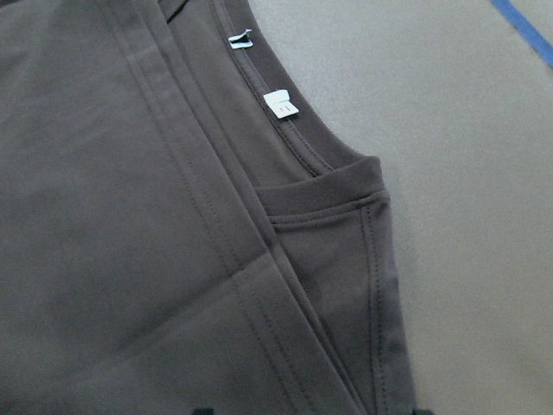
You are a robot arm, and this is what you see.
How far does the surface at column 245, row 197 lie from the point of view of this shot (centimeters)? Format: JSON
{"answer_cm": 19.3}
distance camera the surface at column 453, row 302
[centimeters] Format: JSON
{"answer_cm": 16.5}
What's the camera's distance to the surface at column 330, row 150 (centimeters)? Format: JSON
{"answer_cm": 20.0}
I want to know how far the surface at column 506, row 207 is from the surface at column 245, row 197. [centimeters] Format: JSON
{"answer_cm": 12.0}
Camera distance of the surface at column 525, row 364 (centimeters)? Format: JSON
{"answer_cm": 15.3}
